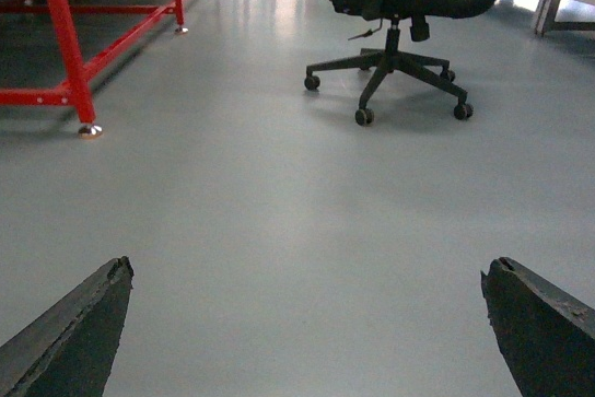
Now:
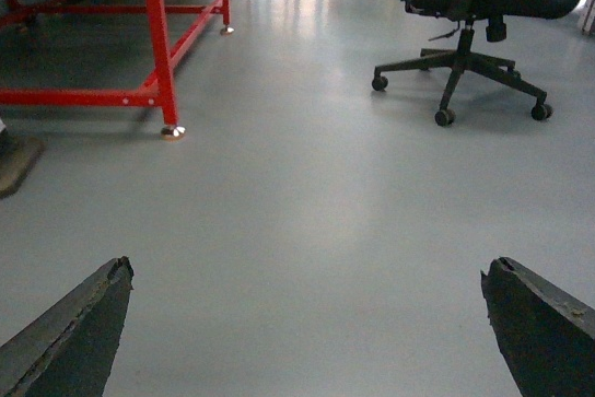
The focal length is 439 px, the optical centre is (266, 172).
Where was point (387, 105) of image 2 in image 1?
[316, 104]
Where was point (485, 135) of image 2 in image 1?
[401, 133]
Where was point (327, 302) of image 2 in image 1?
[183, 297]
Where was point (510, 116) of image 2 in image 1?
[433, 115]
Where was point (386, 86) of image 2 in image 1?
[319, 86]
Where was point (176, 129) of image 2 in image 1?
[93, 128]
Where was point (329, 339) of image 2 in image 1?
[172, 333]
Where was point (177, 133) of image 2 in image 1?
[95, 132]
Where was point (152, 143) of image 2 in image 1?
[68, 142]
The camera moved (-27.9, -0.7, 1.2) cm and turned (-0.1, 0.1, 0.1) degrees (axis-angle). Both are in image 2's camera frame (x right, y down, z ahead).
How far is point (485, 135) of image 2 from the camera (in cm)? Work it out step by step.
Match in image 1: (401, 133)
Lens distortion: small
Without the rotation = (401, 133) rotated by (0.1, -0.1, -0.1) degrees = (400, 132)
Shift in x = 400 − 485 = -85 px
Pixels from centre = 400 − 266 = 134 px
Depth = (focal length × move right − pixels from centre × move ahead) ÷ shift = (439 × (-27.9) − 134 × 1.2) ÷ (-85) = (-12248.1 − 160.8) ÷ (-85) = -12408.9 ÷ (-85) = 146.0 cm
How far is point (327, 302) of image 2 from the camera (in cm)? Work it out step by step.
Match in image 1: (183, 297)
Lens distortion: small
Without the rotation = (183, 297) rotated by (0.1, -0.1, -0.1) degrees = (182, 296)
Shift in x = 182 − 327 = -145 px
Pixels from centre = 182 − 266 = -84 px
Depth = (focal length × move right − pixels from centre × move ahead) ÷ shift = (439 × (-27.9) − (-84) × 1.2) ÷ (-145) = (-12248.1 − (-100.8)) ÷ (-145) = -12147.3 ÷ (-145) = 83.8 cm
